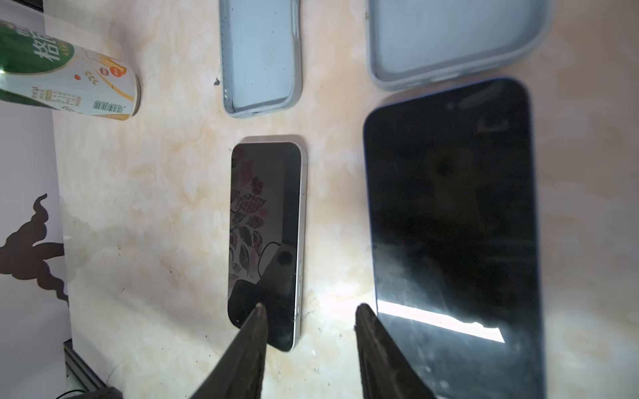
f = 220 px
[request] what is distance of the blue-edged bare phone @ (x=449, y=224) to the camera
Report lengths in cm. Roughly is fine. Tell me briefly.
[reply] Close to 11 centimeters.
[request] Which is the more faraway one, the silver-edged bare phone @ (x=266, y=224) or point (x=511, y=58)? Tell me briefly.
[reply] It's the silver-edged bare phone @ (x=266, y=224).
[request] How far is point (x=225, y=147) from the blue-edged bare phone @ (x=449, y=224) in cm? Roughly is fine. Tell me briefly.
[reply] Somewhere around 18 centimeters.
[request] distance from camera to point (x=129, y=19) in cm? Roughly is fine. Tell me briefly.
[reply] Approximately 28 centimeters.
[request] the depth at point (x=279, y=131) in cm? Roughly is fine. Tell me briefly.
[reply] 17 centimeters or so.
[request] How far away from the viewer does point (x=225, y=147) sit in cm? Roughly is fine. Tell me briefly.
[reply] I'd say 20 centimeters.
